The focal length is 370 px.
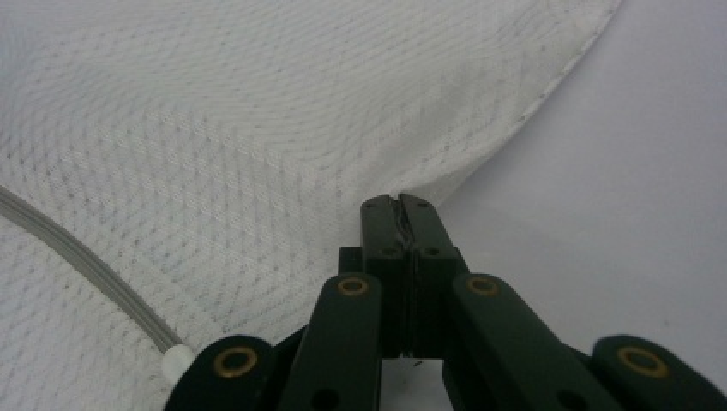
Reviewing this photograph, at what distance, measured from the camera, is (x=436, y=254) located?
0.08 m

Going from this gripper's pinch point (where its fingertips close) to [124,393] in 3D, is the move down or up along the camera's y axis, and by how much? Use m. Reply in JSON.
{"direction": "down", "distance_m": 0.058}

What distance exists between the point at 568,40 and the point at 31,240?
0.753 feet

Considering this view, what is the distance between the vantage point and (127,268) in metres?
0.13

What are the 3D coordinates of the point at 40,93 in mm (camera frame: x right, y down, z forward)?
(-158, -55, 181)

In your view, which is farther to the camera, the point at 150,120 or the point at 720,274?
the point at 150,120

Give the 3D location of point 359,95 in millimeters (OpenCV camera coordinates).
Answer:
(-2, -45, 153)

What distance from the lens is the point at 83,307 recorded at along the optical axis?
5.51 inches

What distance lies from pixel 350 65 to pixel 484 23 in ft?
0.19

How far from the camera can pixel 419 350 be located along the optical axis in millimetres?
77

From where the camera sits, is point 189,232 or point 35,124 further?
point 35,124

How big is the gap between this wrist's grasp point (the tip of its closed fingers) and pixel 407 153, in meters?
0.02

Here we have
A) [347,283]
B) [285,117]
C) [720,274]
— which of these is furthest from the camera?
[285,117]

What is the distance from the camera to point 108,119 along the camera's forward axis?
0.16 metres

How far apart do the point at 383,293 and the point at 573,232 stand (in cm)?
8.0

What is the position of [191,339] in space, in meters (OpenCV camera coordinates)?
(-0.050, 0.039, 0.108)

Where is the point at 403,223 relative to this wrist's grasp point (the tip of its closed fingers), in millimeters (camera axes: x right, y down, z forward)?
(1, -2, -19)

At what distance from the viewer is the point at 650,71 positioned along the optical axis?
0.13 meters

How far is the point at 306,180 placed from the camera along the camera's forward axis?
0.392 feet

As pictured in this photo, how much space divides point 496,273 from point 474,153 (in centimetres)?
3.9

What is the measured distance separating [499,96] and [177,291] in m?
0.12

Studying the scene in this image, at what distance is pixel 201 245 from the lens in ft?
0.42

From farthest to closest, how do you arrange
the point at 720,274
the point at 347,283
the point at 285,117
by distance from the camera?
the point at 285,117 → the point at 720,274 → the point at 347,283

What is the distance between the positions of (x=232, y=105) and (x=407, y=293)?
12.1 centimetres

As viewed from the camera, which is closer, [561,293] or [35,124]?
[561,293]

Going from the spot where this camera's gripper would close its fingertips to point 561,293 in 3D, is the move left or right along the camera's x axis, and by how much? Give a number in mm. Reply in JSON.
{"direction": "right", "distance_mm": 52}

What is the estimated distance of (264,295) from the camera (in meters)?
0.11
